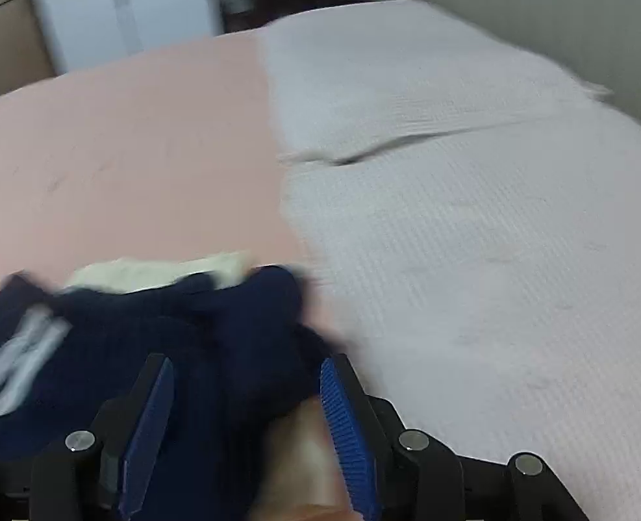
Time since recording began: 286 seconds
**What depth does the camera see the grey-white waffle blanket at 478,197 at? (in m) No need to be exact. Just the number.**
0.32

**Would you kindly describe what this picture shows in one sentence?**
A black gripper with blue pads is held over a crumpled dark navy cloth on a pink surface, with a white textured fabric spread out on the right.

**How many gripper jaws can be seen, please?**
There are two gripper jaws in view.

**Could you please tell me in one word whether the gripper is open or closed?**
Open

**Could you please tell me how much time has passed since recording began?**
286 seconds have passed since recording began.

